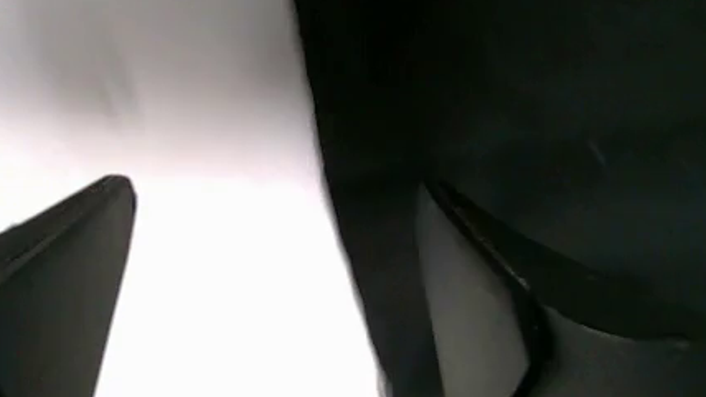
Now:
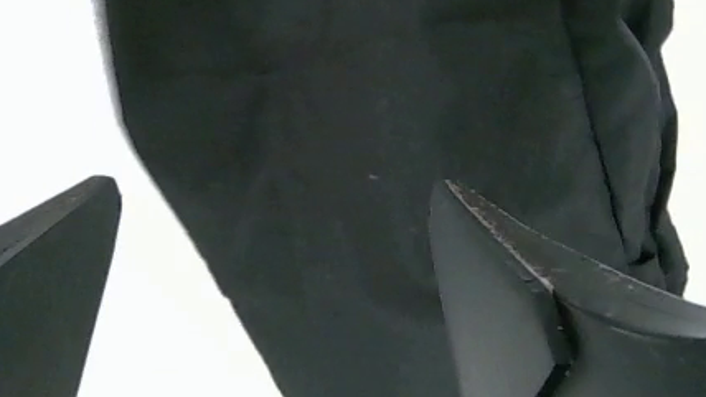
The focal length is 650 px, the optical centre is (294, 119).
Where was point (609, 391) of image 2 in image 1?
on the gripper
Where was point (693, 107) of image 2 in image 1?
out of view
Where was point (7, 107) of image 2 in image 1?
[153, 199]
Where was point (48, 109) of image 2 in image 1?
[209, 217]
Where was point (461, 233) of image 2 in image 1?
on the gripper
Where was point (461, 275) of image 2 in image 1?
on the gripper
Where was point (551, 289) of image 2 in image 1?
on the gripper
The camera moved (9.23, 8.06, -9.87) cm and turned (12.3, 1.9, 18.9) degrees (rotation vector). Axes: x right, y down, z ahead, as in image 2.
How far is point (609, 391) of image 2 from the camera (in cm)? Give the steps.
Same point in image 1: it moves with the camera, so can't triangulate
Depth by eye: about 6.4 cm
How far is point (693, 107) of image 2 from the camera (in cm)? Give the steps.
Same point in image 1: out of view, so can't triangulate
Depth by eye: about 32.2 cm
